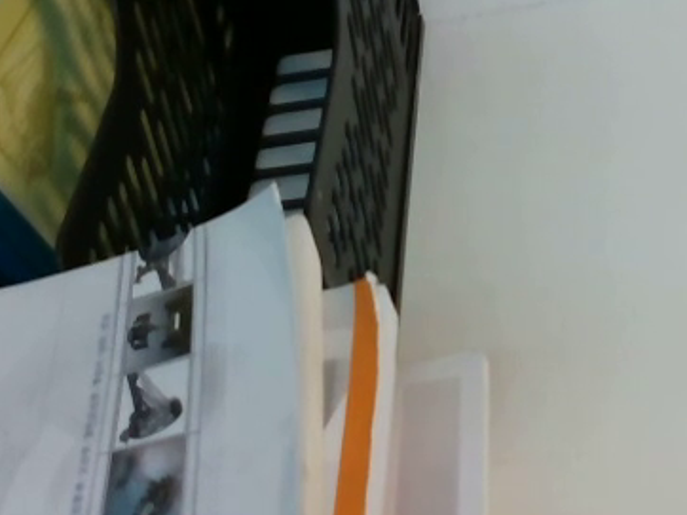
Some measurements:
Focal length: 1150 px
**Let me know the depth of the orange-edged book @ x=350, y=506.**
11.4 in

**how far away is the surface at x=173, y=430 from the camera in this shot**
11.7 in

**how far away is the orange-edged book @ x=350, y=506 from the surface at x=173, y=430**
2.0 in

**Would you say the surface at x=579, y=56 is behind the surface at x=600, y=272, depth-wise, from the camera's view? Write 1 for yes and 0 for no.**
1

**How far apart are the surface at x=429, y=253 and the surface at x=579, y=56 in real space, point to point?**
5.3 in

**Please report the distance between the lens and the surface at x=429, y=253.**
18.7 in

**Which one's nearer, the surface at x=558, y=272 or the surface at x=355, y=466?**
the surface at x=355, y=466

